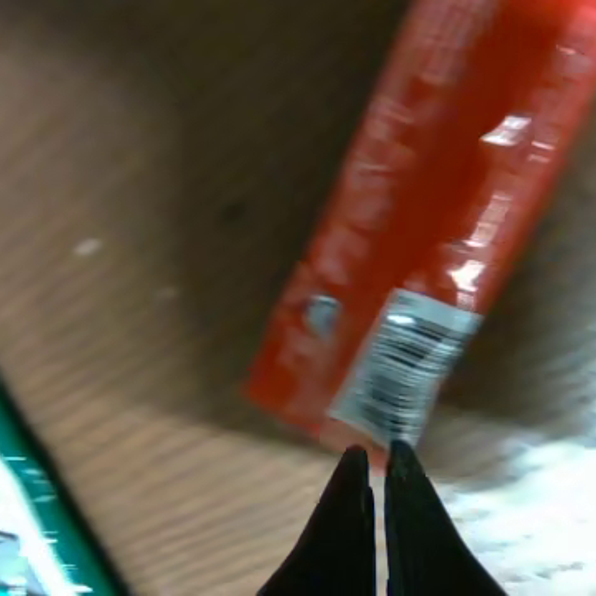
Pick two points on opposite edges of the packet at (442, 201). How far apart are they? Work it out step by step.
Physical size ≈ 2.9 cm
Edges: (347, 155), (523, 240)
Size in pixels = √((523 - 347)² + (240 - 155)²) = 195 px
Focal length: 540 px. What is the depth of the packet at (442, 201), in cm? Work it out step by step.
Distance = focal length · physical size / size in pixels = 540 · 2.9 / 195 = 8.0 cm
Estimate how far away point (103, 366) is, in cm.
11.1
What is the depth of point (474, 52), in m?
0.07
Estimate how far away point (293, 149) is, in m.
0.09
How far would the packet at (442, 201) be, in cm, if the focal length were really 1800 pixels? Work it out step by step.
Distance = focal length · physical size / size in pixels = 1800 · 2.9 / 195 = 26.8 cm
